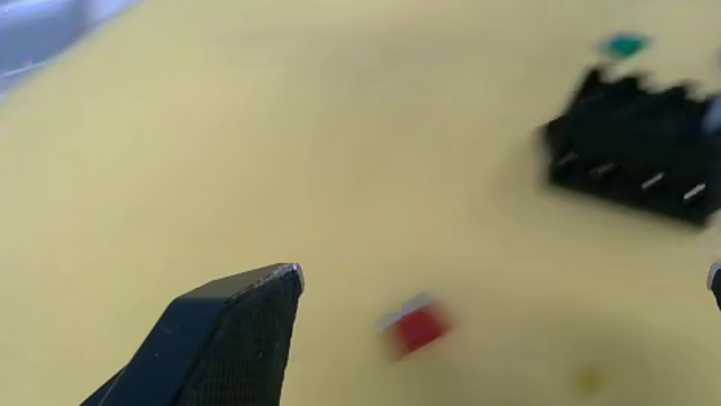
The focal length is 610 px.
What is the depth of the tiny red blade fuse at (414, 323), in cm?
21.1
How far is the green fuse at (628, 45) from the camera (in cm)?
28.4
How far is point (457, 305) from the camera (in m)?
0.205
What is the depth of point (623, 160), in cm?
21.9
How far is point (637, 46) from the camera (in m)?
0.290
